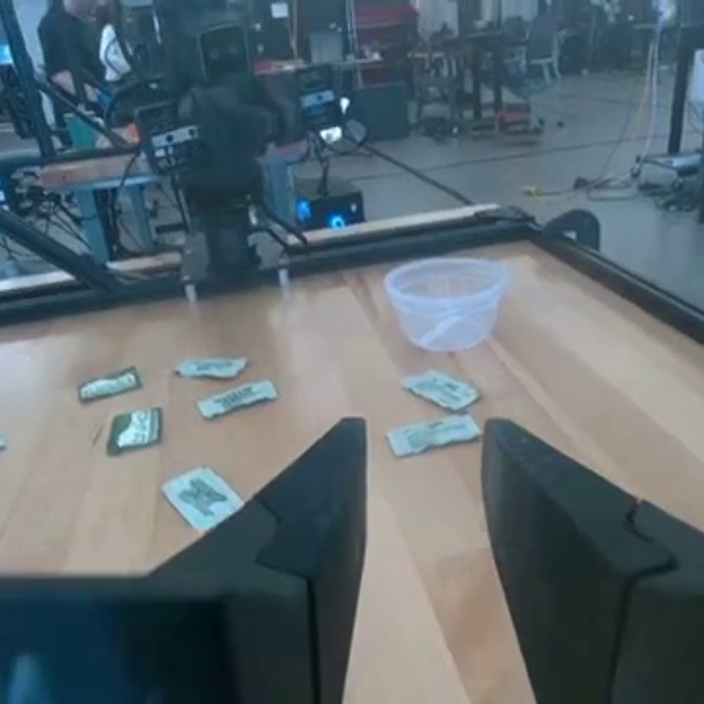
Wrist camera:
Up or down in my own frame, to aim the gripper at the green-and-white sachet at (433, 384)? down
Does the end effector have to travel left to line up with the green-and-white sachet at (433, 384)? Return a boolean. false
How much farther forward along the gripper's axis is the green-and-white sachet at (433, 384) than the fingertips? 14.2 in
